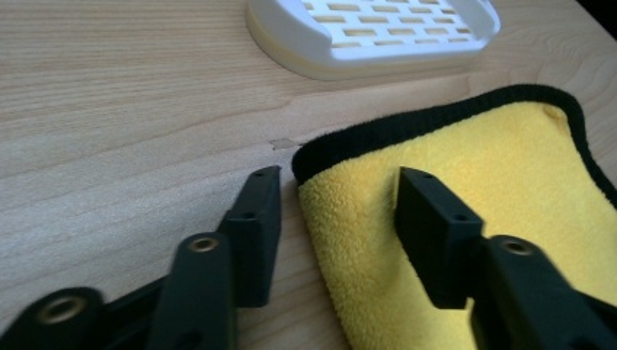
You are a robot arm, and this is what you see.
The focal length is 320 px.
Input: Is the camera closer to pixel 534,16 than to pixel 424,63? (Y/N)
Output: N
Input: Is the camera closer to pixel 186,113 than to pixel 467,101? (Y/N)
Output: Y
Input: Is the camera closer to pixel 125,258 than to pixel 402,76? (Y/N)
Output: Y
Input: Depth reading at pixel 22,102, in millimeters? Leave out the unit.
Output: 99
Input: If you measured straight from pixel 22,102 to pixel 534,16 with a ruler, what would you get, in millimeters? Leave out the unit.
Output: 404
